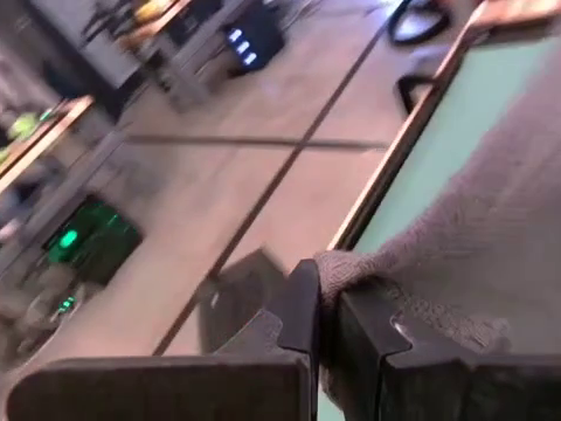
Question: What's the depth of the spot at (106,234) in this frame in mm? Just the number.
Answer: 2483

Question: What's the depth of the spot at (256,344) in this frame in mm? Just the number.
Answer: 61

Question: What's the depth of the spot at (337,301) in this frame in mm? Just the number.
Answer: 85

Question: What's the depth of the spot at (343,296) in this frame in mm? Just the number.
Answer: 82

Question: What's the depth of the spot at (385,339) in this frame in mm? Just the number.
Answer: 62

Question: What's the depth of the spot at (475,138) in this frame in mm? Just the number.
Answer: 607

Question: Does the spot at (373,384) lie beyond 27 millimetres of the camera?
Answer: yes

